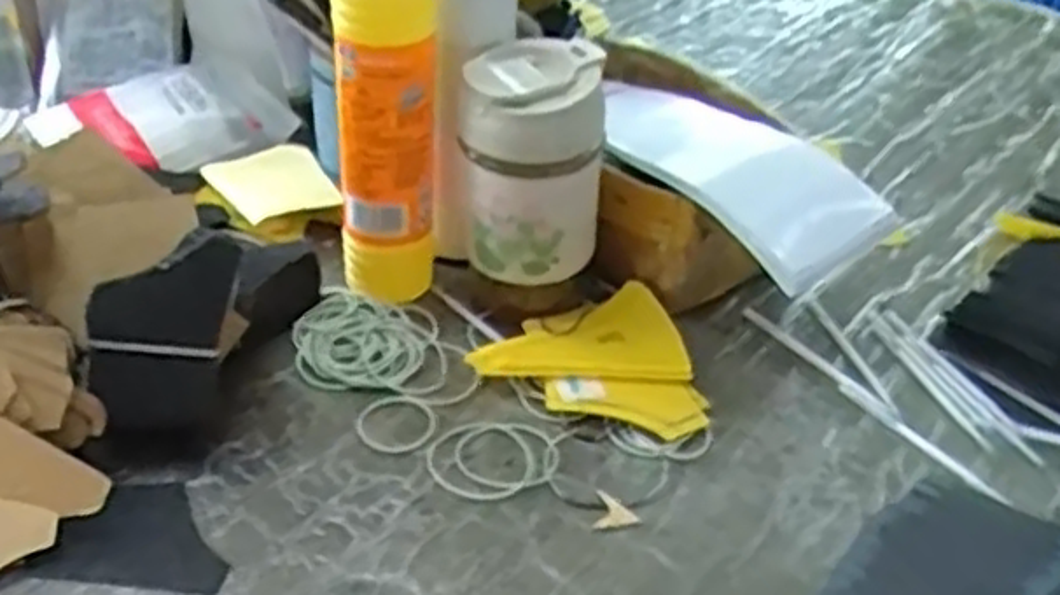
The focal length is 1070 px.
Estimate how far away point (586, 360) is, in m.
0.597
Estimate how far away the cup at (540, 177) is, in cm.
62.0
